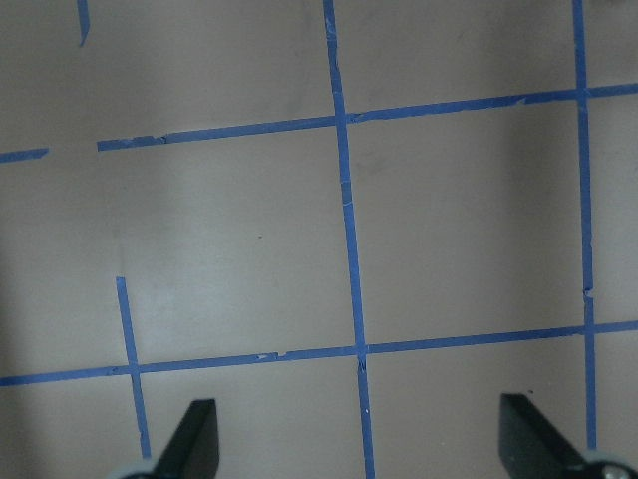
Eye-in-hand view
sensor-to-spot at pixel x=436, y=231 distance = 47 centimetres
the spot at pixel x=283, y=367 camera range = 50 centimetres
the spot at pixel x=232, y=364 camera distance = 50 centimetres
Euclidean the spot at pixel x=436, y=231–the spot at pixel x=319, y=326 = 16 centimetres
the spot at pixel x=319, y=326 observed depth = 49 centimetres
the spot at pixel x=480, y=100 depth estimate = 46 centimetres
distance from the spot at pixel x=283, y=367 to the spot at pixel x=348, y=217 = 18 centimetres
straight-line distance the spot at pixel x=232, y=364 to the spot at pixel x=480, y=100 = 37 centimetres
